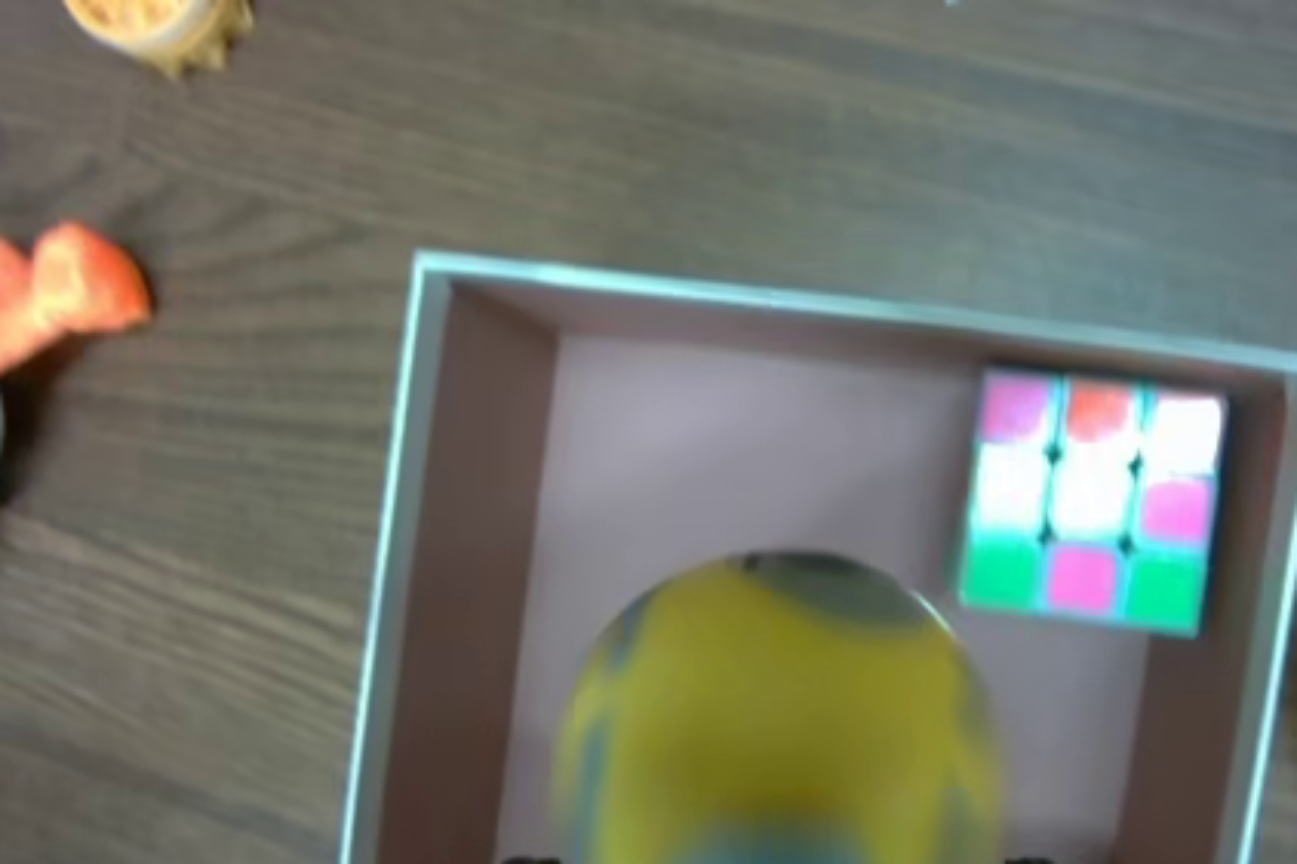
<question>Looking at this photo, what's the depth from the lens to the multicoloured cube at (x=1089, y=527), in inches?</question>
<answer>9.2 inches</answer>
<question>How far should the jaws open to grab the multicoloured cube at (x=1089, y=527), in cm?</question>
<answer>5.5 centimetres</answer>
